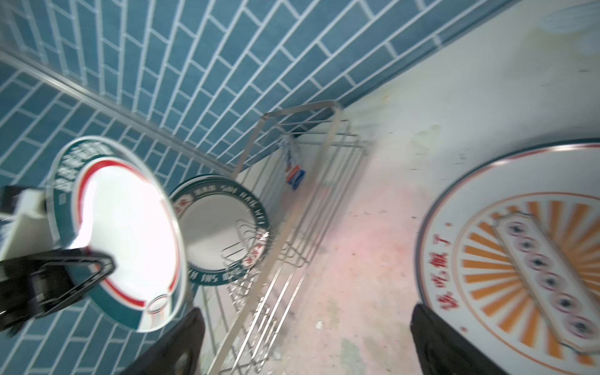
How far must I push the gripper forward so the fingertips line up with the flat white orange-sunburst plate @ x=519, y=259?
About 6.0 cm along the axis.
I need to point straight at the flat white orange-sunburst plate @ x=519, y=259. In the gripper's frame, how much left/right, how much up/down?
Move the gripper 16.5 cm to the right and 2.5 cm down.
